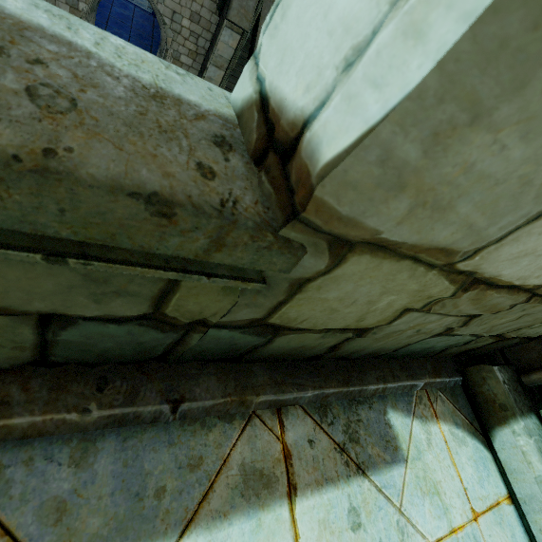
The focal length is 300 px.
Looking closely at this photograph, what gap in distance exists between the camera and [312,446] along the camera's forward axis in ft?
4.12

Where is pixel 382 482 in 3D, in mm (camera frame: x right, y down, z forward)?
(483, 912, 1341)

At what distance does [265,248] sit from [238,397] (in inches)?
31.3

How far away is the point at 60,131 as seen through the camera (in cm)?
42

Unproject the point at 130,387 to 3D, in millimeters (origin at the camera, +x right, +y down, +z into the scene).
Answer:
(-439, 363, 981)

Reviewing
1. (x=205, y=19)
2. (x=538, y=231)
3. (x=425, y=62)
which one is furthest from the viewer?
(x=205, y=19)

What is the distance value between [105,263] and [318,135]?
0.39m

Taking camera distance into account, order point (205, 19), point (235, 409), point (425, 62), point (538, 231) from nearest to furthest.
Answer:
point (425, 62) → point (538, 231) → point (235, 409) → point (205, 19)

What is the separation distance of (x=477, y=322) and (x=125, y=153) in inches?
56.0

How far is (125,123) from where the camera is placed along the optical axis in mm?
517

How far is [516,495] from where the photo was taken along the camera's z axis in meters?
1.65

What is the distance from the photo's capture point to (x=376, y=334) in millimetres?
1177

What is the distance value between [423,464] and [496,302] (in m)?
0.96

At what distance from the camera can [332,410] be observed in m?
1.39

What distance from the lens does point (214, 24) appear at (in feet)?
39.7

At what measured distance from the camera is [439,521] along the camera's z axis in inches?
54.9

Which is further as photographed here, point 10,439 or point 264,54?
point 10,439

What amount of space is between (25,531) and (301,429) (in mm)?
868

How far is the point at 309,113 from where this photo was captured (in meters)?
0.51

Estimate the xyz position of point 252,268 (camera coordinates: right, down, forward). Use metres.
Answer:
(-0.03, -0.01, 0.56)

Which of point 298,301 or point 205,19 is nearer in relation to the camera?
point 298,301

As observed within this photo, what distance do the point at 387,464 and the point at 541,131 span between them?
148 centimetres

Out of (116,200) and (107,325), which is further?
(107,325)
